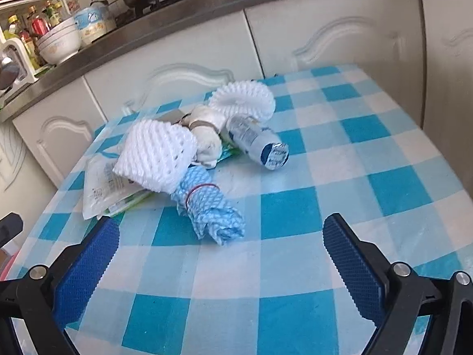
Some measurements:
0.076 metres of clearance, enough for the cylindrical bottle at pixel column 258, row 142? Yes
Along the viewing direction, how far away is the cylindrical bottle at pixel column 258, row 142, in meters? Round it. Approximately 0.27 metres
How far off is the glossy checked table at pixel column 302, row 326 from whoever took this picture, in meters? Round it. Approximately 0.14 metres
